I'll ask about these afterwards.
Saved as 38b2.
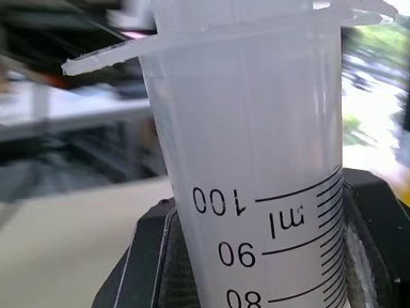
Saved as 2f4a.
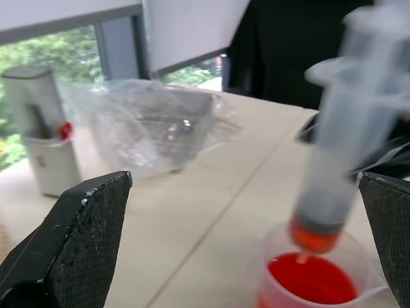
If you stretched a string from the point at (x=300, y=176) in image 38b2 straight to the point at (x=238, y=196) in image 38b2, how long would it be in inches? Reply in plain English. The straight-line distance between the point at (x=300, y=176) in image 38b2 and the point at (x=238, y=196) in image 38b2 is 0.4 inches.
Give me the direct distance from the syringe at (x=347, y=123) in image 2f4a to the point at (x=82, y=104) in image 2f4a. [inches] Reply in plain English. The segment joining the syringe at (x=347, y=123) in image 2f4a and the point at (x=82, y=104) in image 2f4a has a length of 14.7 inches.
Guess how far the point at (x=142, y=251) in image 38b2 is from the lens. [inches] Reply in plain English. The distance between the camera and the point at (x=142, y=251) in image 38b2 comes out to 2.8 inches.
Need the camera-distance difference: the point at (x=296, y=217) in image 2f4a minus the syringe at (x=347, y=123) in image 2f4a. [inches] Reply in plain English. The point at (x=296, y=217) in image 2f4a is farther from the camera than the syringe at (x=347, y=123) in image 2f4a by 2.3 inches.
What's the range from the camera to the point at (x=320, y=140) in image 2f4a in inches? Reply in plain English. The distance between the lens and the point at (x=320, y=140) in image 2f4a is 7.4 inches.
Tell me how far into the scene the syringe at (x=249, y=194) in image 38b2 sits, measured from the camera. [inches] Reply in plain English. Looking through the camera, the syringe at (x=249, y=194) in image 38b2 is about 2.7 inches away.
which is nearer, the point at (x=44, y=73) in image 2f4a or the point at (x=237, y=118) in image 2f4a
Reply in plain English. Between the point at (x=44, y=73) in image 2f4a and the point at (x=237, y=118) in image 2f4a, the one closer to the camera is the point at (x=44, y=73) in image 2f4a.
